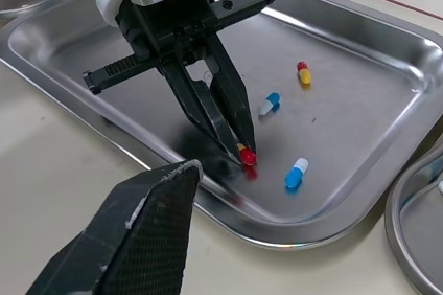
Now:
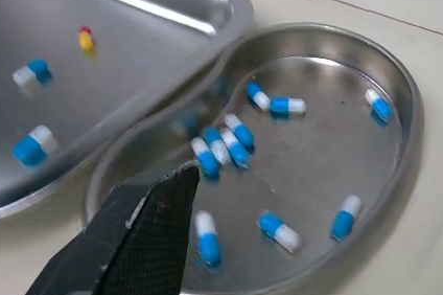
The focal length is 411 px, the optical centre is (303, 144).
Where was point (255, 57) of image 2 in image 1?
out of view
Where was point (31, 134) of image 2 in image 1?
[297, 166]
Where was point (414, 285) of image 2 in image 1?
out of view
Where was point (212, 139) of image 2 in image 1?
out of view
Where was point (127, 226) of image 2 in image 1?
on the gripper
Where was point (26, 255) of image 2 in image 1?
[334, 275]
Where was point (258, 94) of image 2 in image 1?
out of view
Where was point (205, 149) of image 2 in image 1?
out of view
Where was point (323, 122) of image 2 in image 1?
out of view
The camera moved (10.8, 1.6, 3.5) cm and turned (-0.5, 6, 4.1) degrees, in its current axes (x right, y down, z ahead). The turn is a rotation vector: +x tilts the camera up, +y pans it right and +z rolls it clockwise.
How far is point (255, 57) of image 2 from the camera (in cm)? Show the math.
Match in image 1: out of view, so can't triangulate
Depth by eye: about 23.9 cm
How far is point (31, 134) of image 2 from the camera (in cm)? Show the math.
Match in image 1: (297, 166)
Lens distortion: small
Without the rotation = (297, 166) rotated by (0.5, -6, -4.1) degrees = (255, 164)
Shift in x = 255 - 31 = 224 px
Pixels from centre = 255 - 303 = -48 px
Depth = (focal length * move right - pixels from centre * move ahead) / shift = (411 * 10.8 - (-48) * 3.5) / 224 = (4438.8 - (-168)) / 224 = 4606.8 / 224 = 20.6 cm
